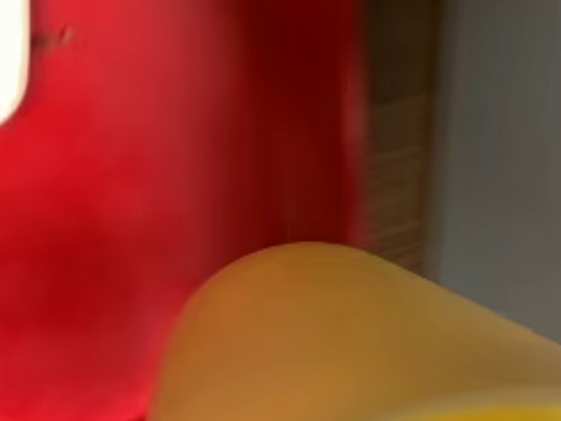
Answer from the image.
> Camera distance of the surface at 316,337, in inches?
3.5 in
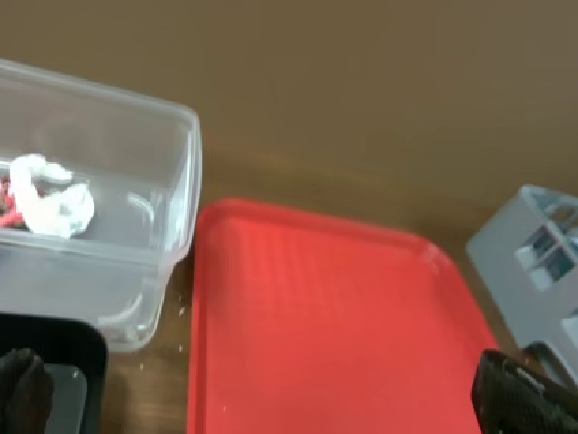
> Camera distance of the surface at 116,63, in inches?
19.8 in
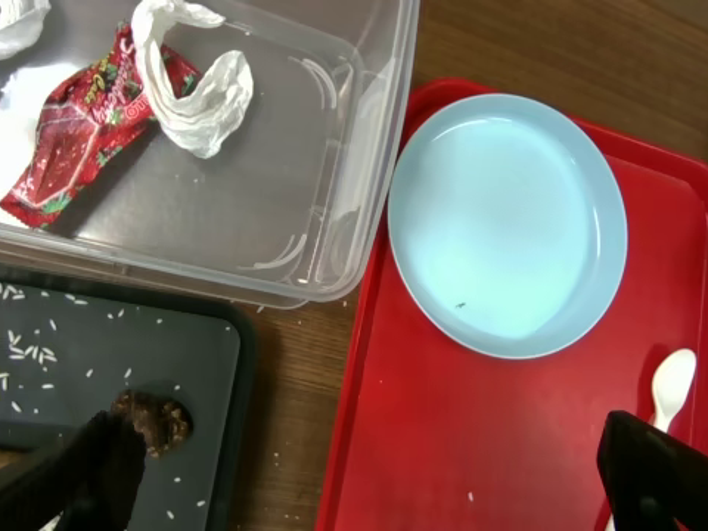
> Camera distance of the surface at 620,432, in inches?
3.4 in
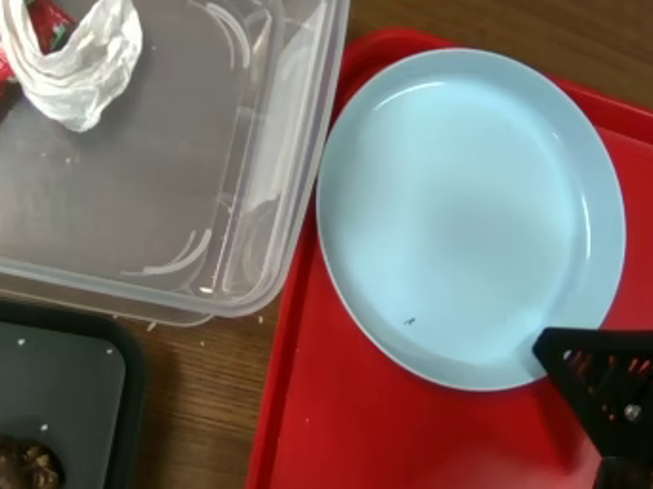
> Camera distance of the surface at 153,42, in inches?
12.4 in
